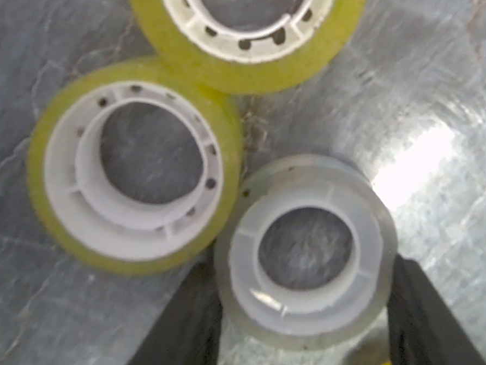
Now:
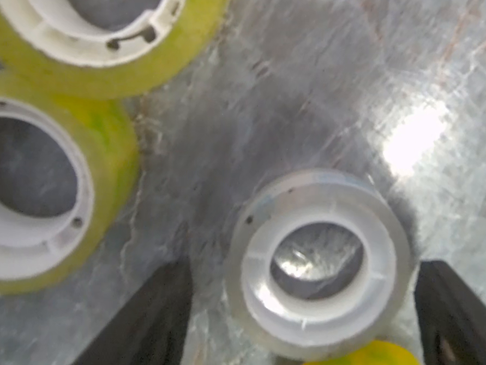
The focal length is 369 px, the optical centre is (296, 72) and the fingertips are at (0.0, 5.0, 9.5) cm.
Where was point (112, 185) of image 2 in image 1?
[236, 176]
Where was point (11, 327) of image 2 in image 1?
[99, 311]
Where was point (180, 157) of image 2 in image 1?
[282, 156]
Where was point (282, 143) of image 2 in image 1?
[378, 151]
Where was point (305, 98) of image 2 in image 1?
[404, 109]
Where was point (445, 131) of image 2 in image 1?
out of view
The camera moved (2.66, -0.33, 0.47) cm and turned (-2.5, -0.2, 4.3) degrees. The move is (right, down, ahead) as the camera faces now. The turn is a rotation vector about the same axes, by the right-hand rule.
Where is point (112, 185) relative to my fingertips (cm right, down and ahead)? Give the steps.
Same point in image 1: (236, 176)
Lens distortion: small
Without the rotation = (236, 176) rotated by (2.5, 0.2, -4.3) degrees = (245, 163)
Shift in x = 245 − 112 = 133 px
Pixels from centre = 245 − 296 = -51 px
Depth = (focal length × move right − pixels from centre × move ahead) ÷ shift = (369 × 2.66 − (-51) × 0.47) ÷ 133 = (981.54 − (-23.97)) ÷ 133 = 1005.51 ÷ 133 = 7.6 cm
Right of the camera = (x − centre x) × depth ÷ focal length = (112 − 296) × 7.6 ÷ 369 = -3.8 cm
Down from the camera = (y − centre y) × depth ÷ focal length = (185 − 72) × 7.6 ÷ 369 = 2.3 cm
Offset = (right, down, depth) − fingertips = (-3.8, 2.3, 7.6) − (0.0, 5.0, 9.5) = (-3.8, -2.7, -1.9) cm
Between the fingers? no
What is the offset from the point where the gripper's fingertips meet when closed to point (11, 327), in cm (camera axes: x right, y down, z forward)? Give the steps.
Same point in image 1: (99, 311)
Lens distortion: small
Without the rotation = (99, 311) rotated by (2.5, 0.2, -4.3) degrees = (123, 302)
Shift in x = 123 − 11 = 112 px
Pixels from centre = 123 − 296 = -173 px
Depth = (focal length × move right − pixels from centre × move ahead) ÷ shift = (369 × 2.66 − (-173) × 0.47) ÷ 112 = (981.54 − (-81.31)) ÷ 112 = 1062.85 ÷ 112 = 9.5 cm
Right of the camera ≈ -7.4 cm
Down from the camera ≈ 6.2 cm
Offset = (right, down, depth) − fingertips = (-7.4, 6.2, 9.5) − (0.0, 5.0, 9.5) = (-7.4, 1.2, 0.0) cm
Between the fingers? no
